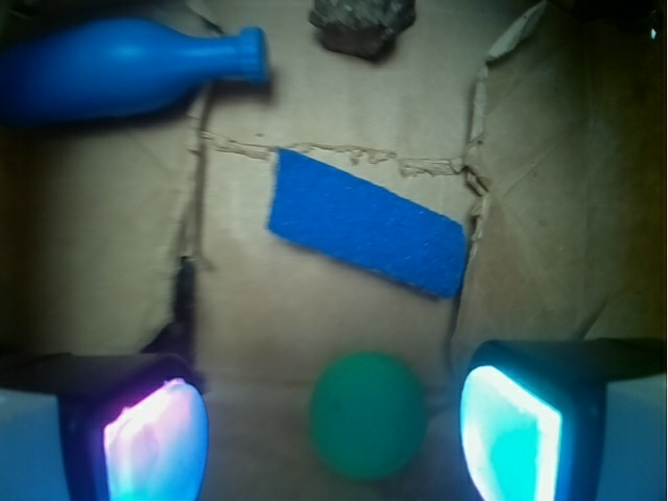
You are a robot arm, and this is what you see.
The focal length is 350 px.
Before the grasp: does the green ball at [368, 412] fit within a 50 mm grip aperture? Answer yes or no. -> yes
